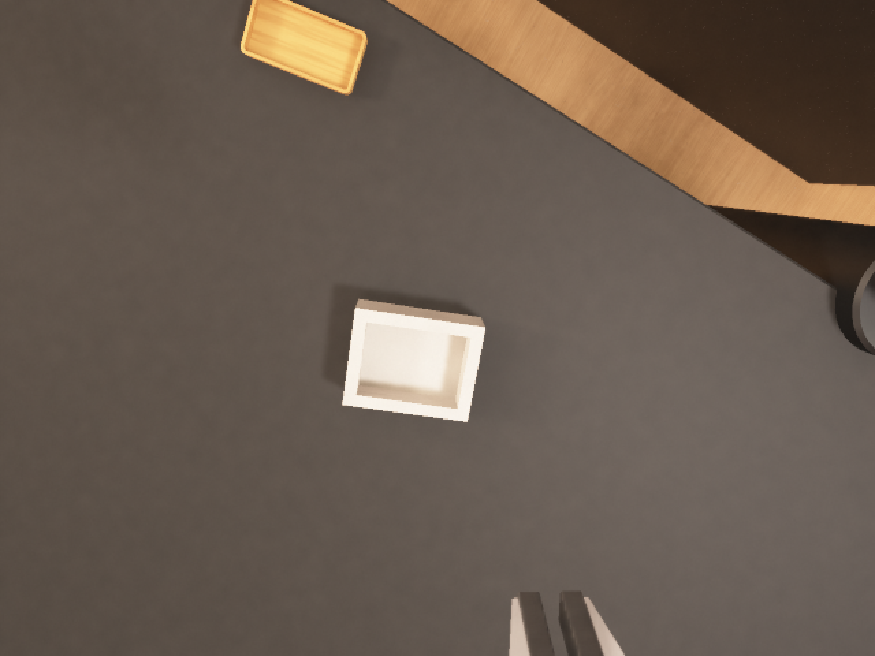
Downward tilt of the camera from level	75°
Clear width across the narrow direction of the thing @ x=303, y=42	33 mm
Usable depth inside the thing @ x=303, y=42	8 mm
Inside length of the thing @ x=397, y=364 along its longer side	69 mm
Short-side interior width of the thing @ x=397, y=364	51 mm
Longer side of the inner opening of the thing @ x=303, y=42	64 mm
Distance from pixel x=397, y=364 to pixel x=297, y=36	215 mm
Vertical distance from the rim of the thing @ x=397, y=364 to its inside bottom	19 mm
